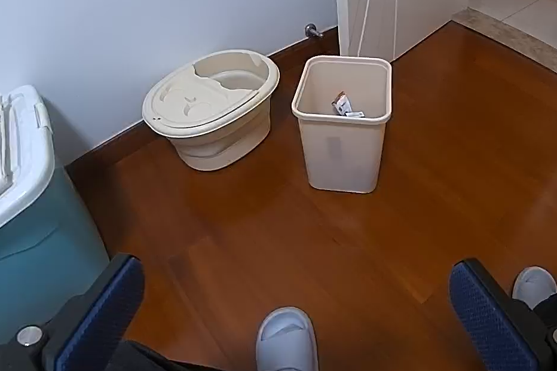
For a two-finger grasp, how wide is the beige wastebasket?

18.0 cm.

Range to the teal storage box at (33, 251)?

54.8 cm.

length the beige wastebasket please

33.4 cm.

